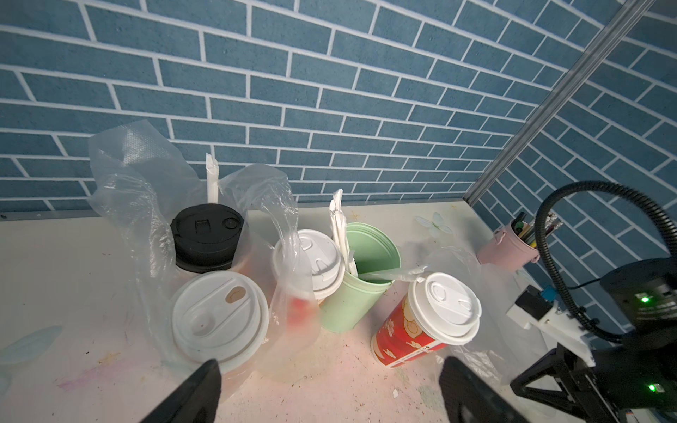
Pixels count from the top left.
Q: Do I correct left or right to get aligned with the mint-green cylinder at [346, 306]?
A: Right.
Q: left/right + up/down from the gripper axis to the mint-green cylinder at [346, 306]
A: Right 2.4 cm, down 16.8 cm.
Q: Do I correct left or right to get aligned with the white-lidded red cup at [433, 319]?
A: Right.
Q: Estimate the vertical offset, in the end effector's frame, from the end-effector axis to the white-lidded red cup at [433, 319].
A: Down 12.7 cm.
